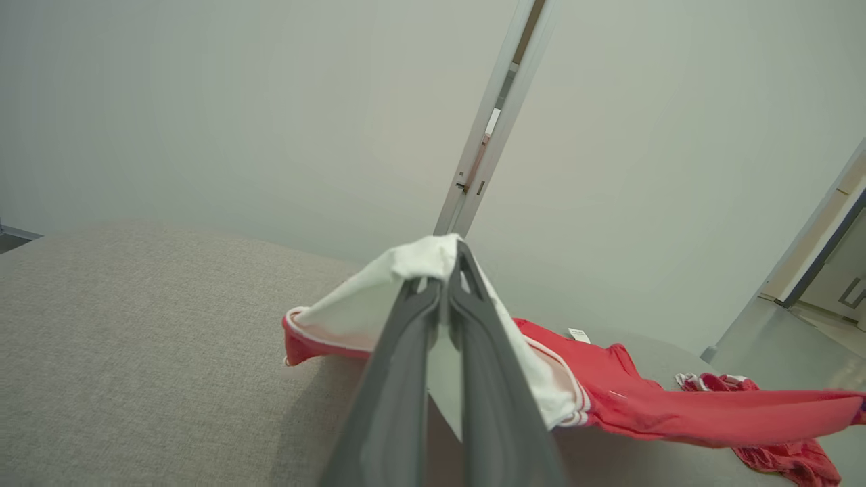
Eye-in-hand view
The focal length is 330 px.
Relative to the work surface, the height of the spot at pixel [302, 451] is 0.0 centimetres.
